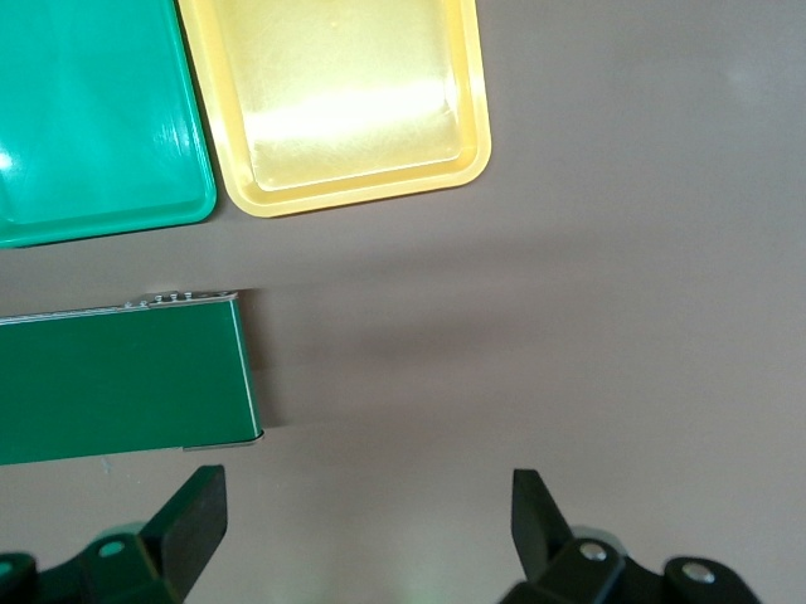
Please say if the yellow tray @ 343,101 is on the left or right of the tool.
left
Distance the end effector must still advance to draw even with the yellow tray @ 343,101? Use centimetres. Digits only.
34.9
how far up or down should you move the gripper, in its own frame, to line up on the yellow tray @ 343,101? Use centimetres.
22.3 up
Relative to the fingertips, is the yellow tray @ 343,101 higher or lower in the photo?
higher
